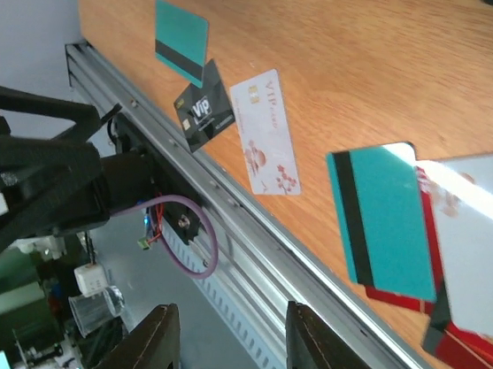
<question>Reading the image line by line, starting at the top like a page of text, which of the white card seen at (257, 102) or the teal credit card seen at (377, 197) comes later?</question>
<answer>the teal credit card</answer>
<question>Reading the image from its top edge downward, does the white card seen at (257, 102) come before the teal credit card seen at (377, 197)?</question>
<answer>yes</answer>
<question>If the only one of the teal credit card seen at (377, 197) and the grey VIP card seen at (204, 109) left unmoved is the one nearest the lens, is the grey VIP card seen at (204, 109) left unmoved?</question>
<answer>no</answer>
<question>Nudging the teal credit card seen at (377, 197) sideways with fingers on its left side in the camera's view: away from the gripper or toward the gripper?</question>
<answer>away from the gripper</answer>
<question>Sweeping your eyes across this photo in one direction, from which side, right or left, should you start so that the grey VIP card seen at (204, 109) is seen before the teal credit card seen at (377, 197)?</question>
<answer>left</answer>
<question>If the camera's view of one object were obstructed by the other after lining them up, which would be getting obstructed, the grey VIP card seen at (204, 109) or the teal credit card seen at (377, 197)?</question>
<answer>the grey VIP card</answer>
